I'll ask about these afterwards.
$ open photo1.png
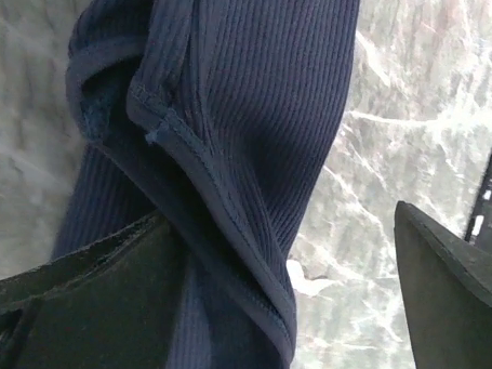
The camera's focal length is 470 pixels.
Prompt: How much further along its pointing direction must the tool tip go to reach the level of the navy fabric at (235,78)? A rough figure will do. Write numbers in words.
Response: Two centimetres

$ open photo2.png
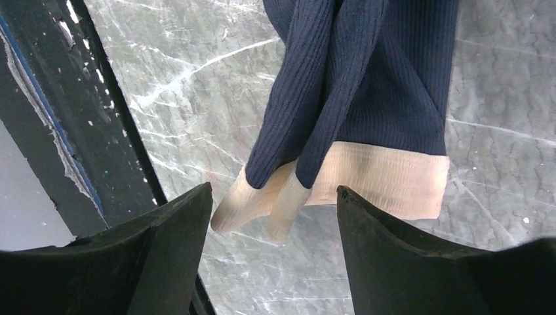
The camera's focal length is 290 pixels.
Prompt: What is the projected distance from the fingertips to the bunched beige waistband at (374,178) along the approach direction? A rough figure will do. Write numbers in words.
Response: One centimetre

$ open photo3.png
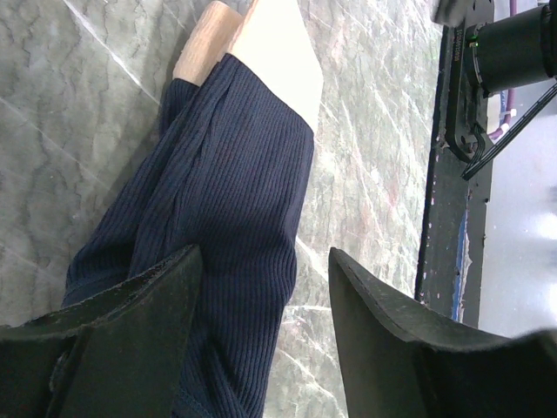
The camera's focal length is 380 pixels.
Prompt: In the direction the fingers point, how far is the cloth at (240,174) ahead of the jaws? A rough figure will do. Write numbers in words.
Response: Two centimetres

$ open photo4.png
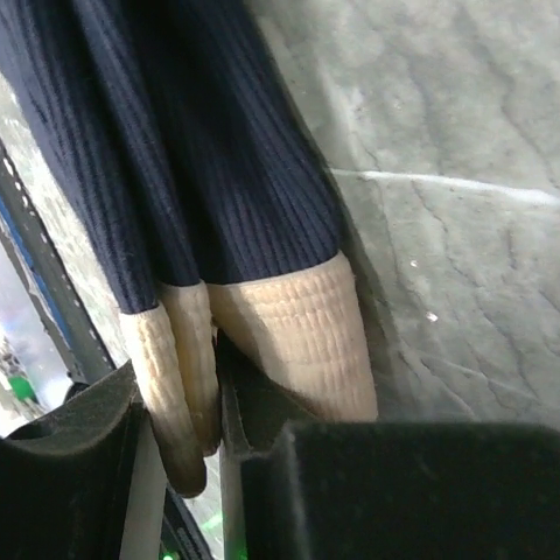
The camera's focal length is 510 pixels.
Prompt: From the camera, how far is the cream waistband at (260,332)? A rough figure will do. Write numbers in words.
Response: Ten centimetres

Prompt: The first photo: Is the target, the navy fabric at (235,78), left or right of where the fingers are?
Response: Left

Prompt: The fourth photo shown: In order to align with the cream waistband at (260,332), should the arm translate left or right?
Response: Right

